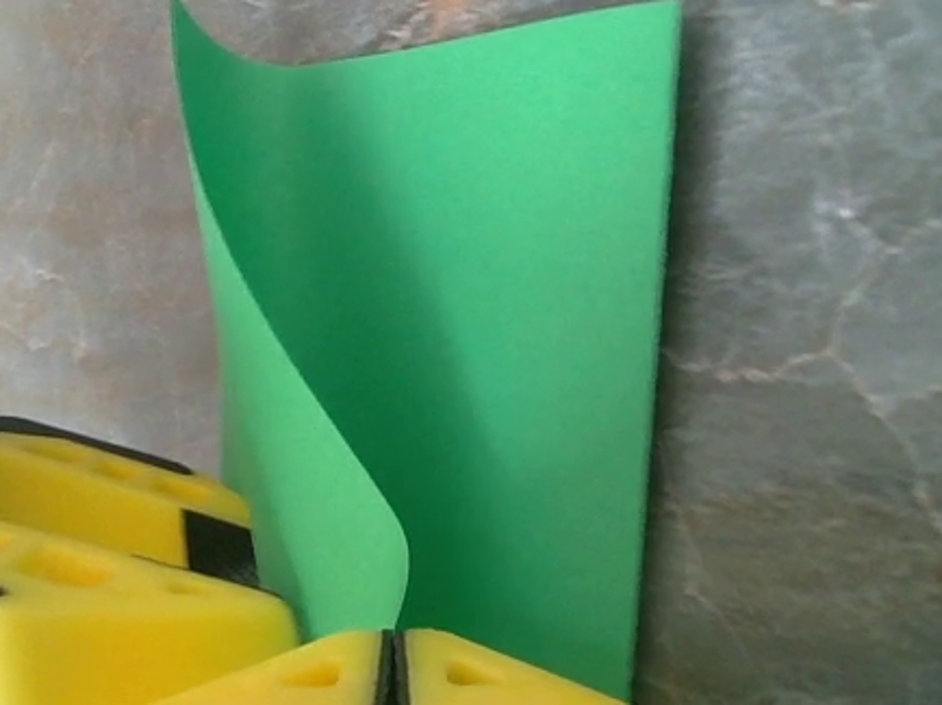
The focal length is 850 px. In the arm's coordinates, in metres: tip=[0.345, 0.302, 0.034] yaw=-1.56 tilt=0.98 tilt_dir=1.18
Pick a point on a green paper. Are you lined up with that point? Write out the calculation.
Green paper: at (437, 218)
Spot straight below the gripper: (503, 631)
Gap right in the image ≈ -0.006 m
Gap up in the image ≈ 0.050 m
Image right, in the arm's axes = (cos(yaw), sin(yaw)) = (cos(-1.56), sin(-1.56)) = (0.011, -1.000)
Image up, in the arm's axes = (-sin(yaw), cos(yaw)) = (1.000, 0.011)
Move = gap right × image right + gap up × image up = -0.006 × (0.011, -1.000) + 0.050 × (1.000, 0.011) = (0.050, 0.007) m
New position = tip + move = (0.345, 0.302) + (0.050, 0.007) = (0.395, 0.309) m
Length of the move = √(0.050² + 0.007²) = 0.050 m
Lined up (within 0.02 m)? 0.050 ≥ 0.02, so no
